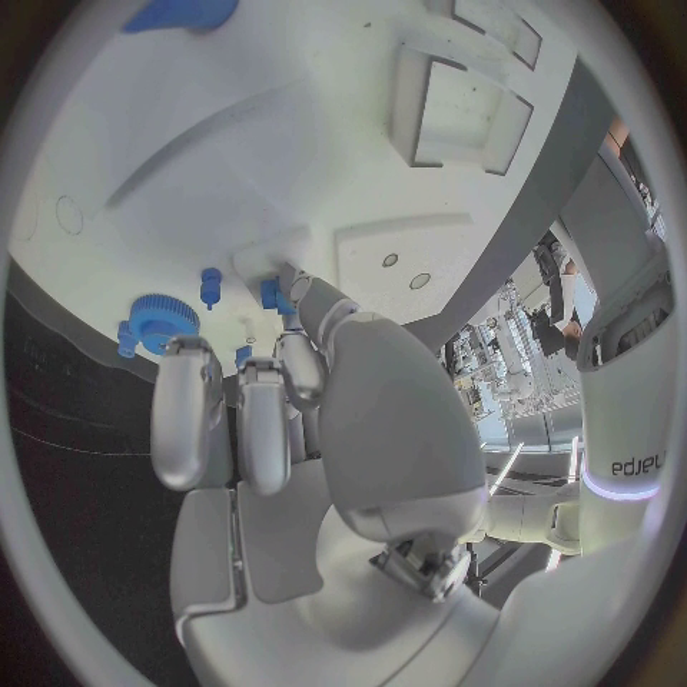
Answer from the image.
> What depth does the camera see the spot at <282, 246> at? Measure in inches.
4
> From the camera, how far is the spot at <258, 348>? Measure in inches.
9
> depth of the spot at <295, 226>
Measure in inches.
4
> I'd like the distance from the camera to the spot at <505, 315>. Measure in inches.
77
> Camera distance of the spot at <308, 173>? Measure in inches.
3
> closest to cam between the spot at <483, 208> and the spot at <497, 236>?
spot at <483, 208>
